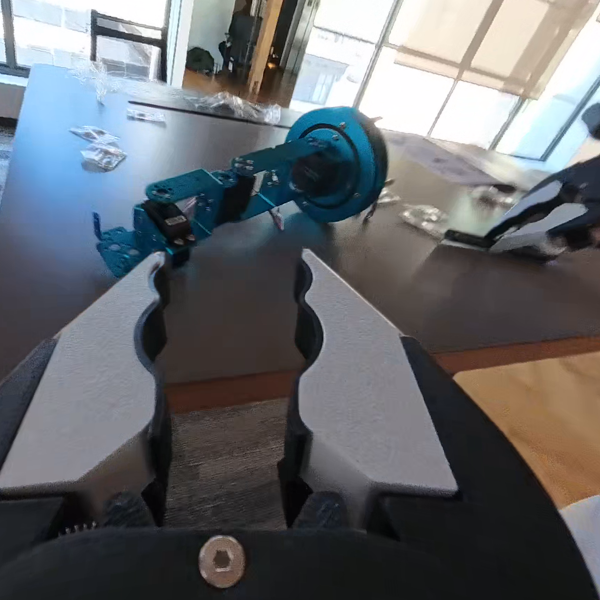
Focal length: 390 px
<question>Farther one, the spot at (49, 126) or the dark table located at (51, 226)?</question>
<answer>The spot at (49, 126).</answer>
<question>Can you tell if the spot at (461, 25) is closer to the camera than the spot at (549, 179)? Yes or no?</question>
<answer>No.</answer>
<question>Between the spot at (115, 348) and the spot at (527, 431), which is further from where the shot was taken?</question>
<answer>The spot at (527, 431).</answer>
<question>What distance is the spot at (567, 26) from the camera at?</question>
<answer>16.2 ft.</answer>
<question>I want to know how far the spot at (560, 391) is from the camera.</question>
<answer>7.7 ft.</answer>
